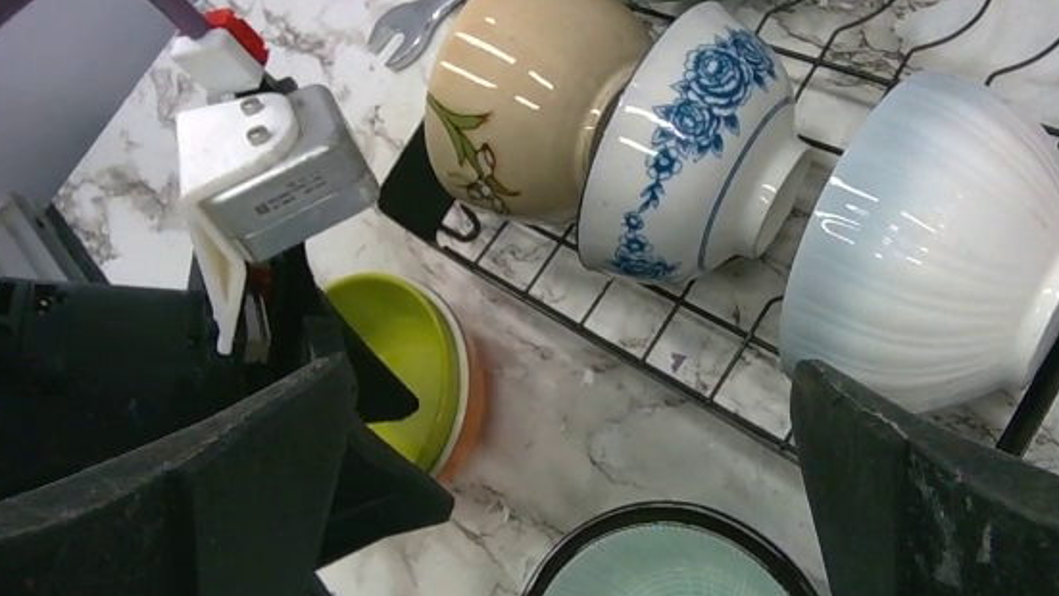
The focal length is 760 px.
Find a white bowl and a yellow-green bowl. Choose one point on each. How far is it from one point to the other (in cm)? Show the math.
White bowl: at (946, 256), depth ≈ 20.7 cm
Yellow-green bowl: at (391, 314), depth ≈ 37.0 cm
Gap across the image ≈ 19.9 cm
Depth gap = 37.0 - 20.7 = 16.3 cm
Straight-line distance = sqrt(gap across the image^2 + depth gap^2) = sqrt(19.9^2 + 16.3^2) = 25.7 cm
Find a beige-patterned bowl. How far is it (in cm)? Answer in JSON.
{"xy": [541, 49], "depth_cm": 29.1}
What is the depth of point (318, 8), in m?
0.540
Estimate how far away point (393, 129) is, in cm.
47.4
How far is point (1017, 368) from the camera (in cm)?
22.1
